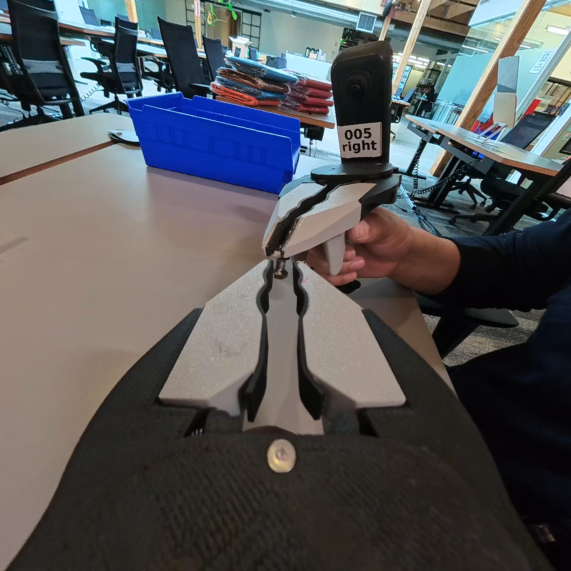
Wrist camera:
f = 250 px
what depth is pixel 525,331 at
In metres, please. Digits only.
=> 1.516
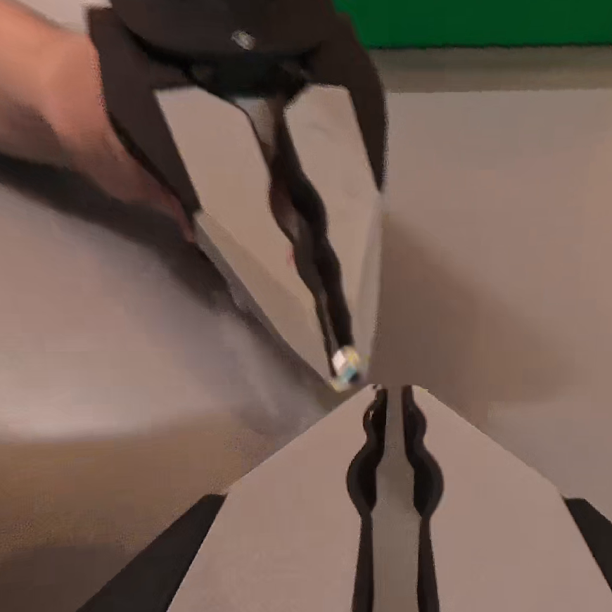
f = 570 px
what depth is pixel 489,171 at
In metres, please. Digits only.
=> 0.352
